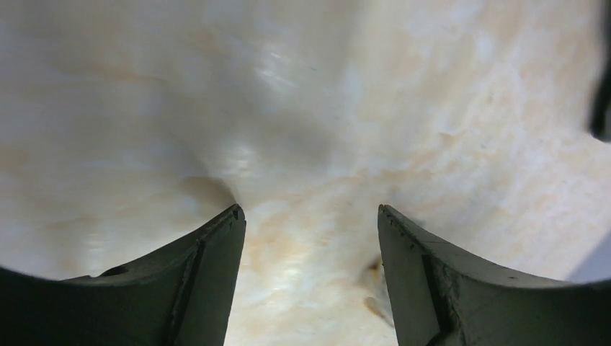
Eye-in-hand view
What's the depth to the spot at pixel <257, 112>, in inches?
Depth: 5.1 in.

How much larger is the depth of the spot at pixel <592, 239> than that of the spot at pixel <174, 300>, in inches?
Around 18.9 in, I think.

What's the camera depth reading for the spot at pixel <305, 63>, in inches?
I'd estimate 5.1 in.

Please tell me the depth of the spot at pixel <256, 292> as seen from the camera. Answer in inches.
Roughly 7.5 in from the viewpoint.

Estimate depth: the spot at pixel <94, 150>. Answer in inches.
About 4.3 in.

What distance separates the spot at pixel <129, 199> from the camera, in inches?
4.9 in from the camera.

